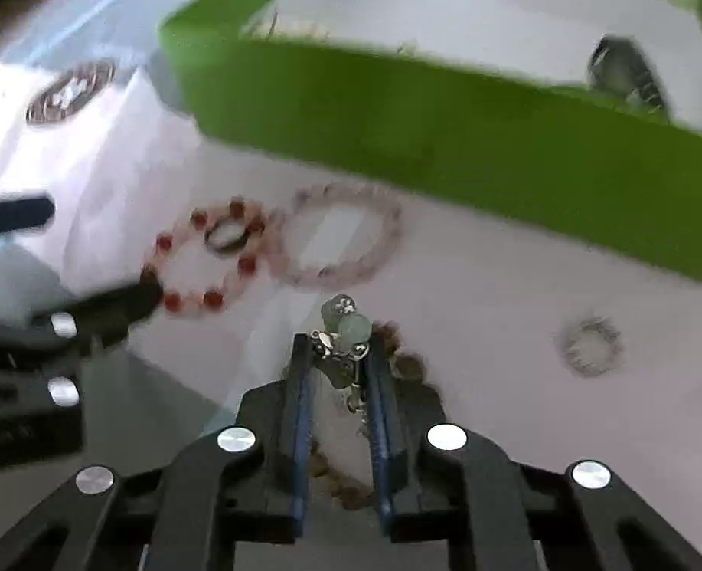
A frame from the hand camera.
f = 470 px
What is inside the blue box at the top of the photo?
The box at the top is green, not blue, and a dark, shiny object can be seen in it.

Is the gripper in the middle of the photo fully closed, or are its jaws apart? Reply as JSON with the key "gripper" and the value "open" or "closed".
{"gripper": "open"}

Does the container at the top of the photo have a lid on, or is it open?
It is open at the top, with no lid on it.

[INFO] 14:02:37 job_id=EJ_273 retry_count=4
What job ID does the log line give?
EJ_273

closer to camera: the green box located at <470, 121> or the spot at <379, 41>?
The green box located at <470, 121>.

